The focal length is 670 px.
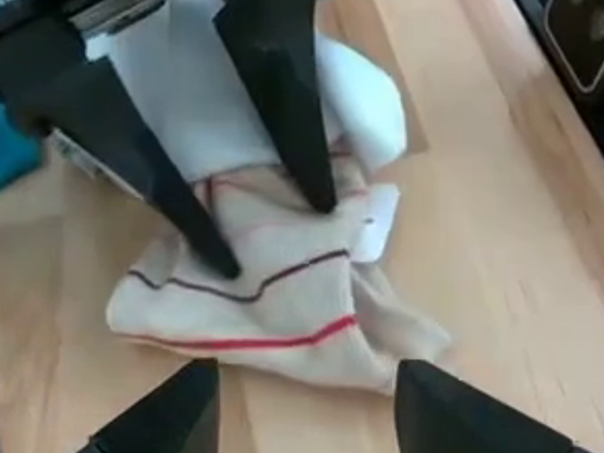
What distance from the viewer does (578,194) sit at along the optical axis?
0.226 meters

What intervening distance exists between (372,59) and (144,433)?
0.721 feet

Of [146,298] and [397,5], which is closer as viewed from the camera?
[146,298]

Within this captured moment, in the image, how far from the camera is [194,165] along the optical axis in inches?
8.40

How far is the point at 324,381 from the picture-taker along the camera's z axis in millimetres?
179

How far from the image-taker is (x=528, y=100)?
0.253 m

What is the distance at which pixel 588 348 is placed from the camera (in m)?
0.193

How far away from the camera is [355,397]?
0.186m

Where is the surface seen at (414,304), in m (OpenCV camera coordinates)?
(0.033, 0.023, 0.203)

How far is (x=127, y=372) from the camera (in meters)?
0.193

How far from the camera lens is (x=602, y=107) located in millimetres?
237

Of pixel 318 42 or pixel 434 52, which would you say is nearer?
pixel 318 42

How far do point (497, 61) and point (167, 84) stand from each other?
0.126m

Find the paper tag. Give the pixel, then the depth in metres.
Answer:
(374, 212), 0.212 metres

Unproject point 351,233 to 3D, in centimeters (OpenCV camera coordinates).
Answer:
(1.4, 0.2, 19.9)

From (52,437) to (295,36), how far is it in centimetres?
13.3

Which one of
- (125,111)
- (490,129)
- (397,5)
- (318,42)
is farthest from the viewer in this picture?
(397,5)

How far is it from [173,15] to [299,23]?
0.208 feet
